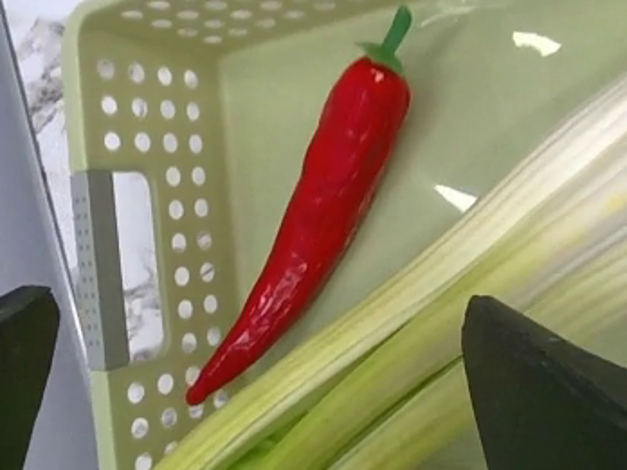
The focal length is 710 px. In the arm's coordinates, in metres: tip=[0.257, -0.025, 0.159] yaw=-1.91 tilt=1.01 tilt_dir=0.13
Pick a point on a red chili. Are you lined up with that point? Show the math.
Red chili: at (352, 144)
Spot straight below the gripper: (418, 282)
Error right in the picture ≈ -0.044 m
Error up in the picture ≈ 0.047 m
Picture right, in the arm's axes = (cos(yaw), sin(yaw)) = (cos(-1.91), sin(-1.91)) = (-0.333, -0.943)
Picture up, in the arm's axes = (-sin(yaw), cos(yaw)) = (0.943, -0.333)
Move = error right · picture right + error up · picture up = -0.044 · (-0.333, -0.943) + 0.047 · (0.943, -0.333) = (0.059, 0.026) m
Target = tip + move = (0.257, -0.025) + (0.059, 0.026) = (0.316, 0.001) m
Distance to move = √(0.059² + 0.026²) = 0.064 m
Lined up (within 0.02 m)? 0.064 ≥ 0.02, so no
